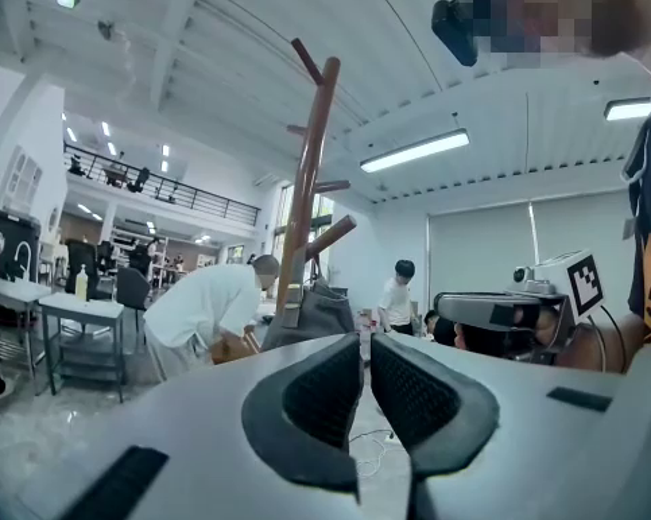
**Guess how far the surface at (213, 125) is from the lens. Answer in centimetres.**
Depth: 216.4 cm.

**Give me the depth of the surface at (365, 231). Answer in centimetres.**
It's roughly 410.0 cm from the lens.

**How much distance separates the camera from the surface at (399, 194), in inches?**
The depth is 140.5 in.

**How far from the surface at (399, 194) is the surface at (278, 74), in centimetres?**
289.3 cm or so.

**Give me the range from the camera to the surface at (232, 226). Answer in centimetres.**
404.6 cm from the camera.

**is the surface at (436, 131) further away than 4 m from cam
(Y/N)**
N

